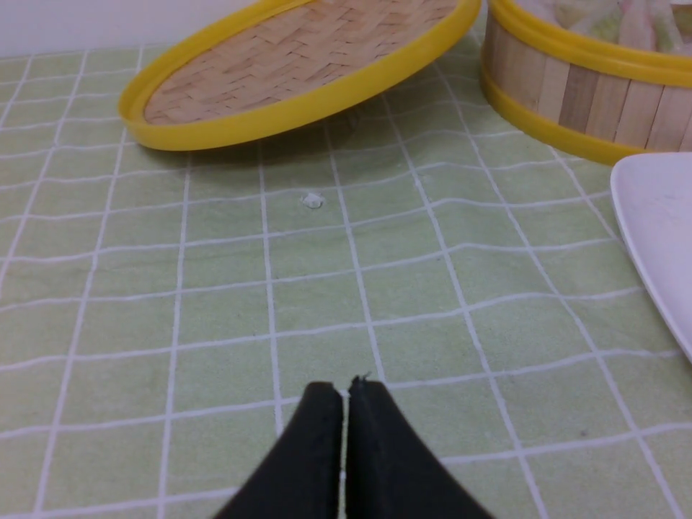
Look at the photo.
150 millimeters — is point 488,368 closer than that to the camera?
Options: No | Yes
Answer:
No
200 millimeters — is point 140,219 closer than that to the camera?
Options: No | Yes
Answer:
No
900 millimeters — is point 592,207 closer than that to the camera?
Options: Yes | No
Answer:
Yes
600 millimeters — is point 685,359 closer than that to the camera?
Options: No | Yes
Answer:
Yes
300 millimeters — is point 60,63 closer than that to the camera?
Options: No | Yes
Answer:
No
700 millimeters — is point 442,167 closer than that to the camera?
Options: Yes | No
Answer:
Yes
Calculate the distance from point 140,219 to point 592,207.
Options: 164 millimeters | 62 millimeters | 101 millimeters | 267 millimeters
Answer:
267 millimeters
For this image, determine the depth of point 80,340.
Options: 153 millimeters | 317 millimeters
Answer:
317 millimeters
